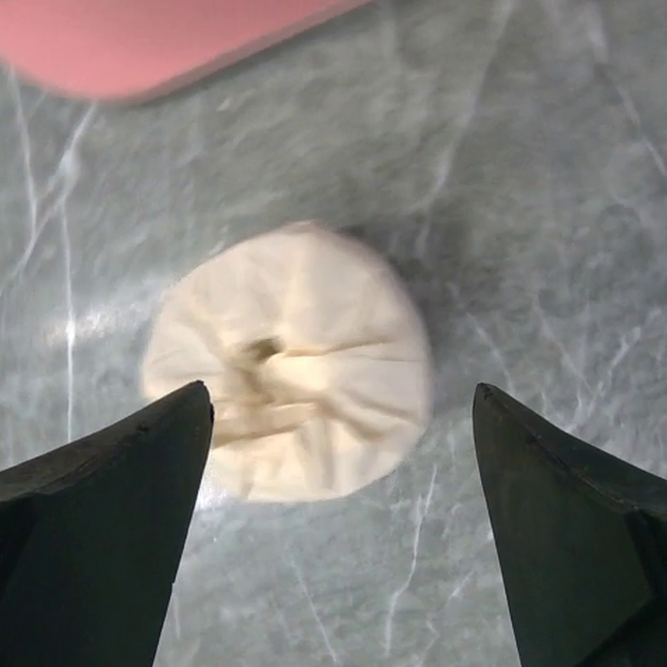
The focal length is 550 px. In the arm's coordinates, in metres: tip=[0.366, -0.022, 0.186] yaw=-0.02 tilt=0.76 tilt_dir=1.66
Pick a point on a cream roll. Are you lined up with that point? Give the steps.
Cream roll: pixel (300, 362)
Where the gripper would land, going straight down: (364, 359)
Error right in the picture: about -0.025 m
Error up in the picture: about -0.001 m
Picture right, in the arm's axes = (cos(yaw), sin(yaw)) = (cos(-0.02), sin(-0.02)) = (1.000, -0.020)
Picture up, in the arm's axes = (-sin(yaw), cos(yaw)) = (0.020, 1.000)
Move = error right * picture right + error up * picture up = -0.025 * (1.000, -0.020) + (-0.001) * (0.020, 1.000) = (-0.025, -0.001) m
Target = tip + move = (0.366, -0.022) + (-0.025, -0.001) = (0.341, -0.023) m
Length of the move = sqrt((-0.025)^2 + (-0.001)^2) = 0.025 m
Lined up (within 0.02 m)? 0.025 >= 0.02, so no
